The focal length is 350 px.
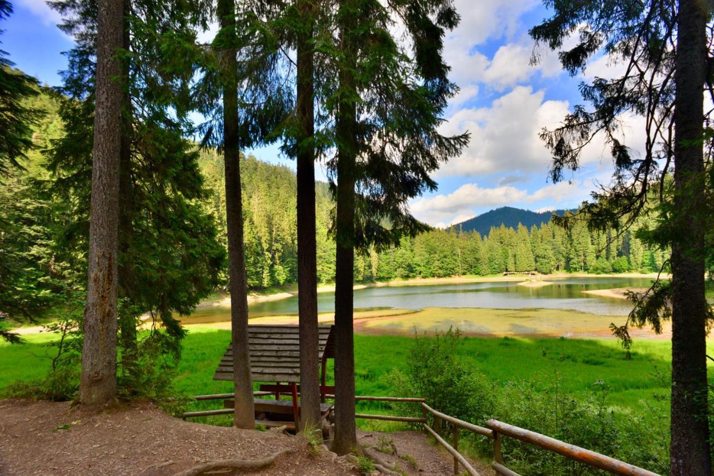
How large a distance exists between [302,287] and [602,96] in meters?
5.91

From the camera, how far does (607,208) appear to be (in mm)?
5402

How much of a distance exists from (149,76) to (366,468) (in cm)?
578

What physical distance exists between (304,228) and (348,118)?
2108 millimetres

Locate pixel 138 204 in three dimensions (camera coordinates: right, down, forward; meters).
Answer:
(-4.59, -0.70, 7.34)

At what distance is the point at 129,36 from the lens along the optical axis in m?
6.29

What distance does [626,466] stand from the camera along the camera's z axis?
1905 mm

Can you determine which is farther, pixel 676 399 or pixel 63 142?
pixel 63 142

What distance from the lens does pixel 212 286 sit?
8867mm

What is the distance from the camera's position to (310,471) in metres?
3.92

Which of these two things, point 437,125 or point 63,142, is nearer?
point 437,125

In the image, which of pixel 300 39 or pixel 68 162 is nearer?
pixel 300 39

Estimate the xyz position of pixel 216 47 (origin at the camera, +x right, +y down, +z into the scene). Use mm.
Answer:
(-1821, -2459, 4508)

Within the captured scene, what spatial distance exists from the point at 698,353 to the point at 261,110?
6.33m

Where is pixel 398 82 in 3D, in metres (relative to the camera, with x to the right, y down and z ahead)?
(0.51, -1.93, 4.32)

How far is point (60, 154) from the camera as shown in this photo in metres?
6.86

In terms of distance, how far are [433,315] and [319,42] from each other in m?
27.9

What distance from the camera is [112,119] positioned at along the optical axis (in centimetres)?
491

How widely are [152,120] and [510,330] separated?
75.6ft

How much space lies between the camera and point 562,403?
5711mm

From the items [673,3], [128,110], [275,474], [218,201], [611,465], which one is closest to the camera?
[611,465]

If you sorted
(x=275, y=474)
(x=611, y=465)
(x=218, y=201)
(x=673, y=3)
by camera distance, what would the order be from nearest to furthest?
(x=611, y=465), (x=275, y=474), (x=673, y=3), (x=218, y=201)

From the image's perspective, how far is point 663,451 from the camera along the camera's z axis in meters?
5.48
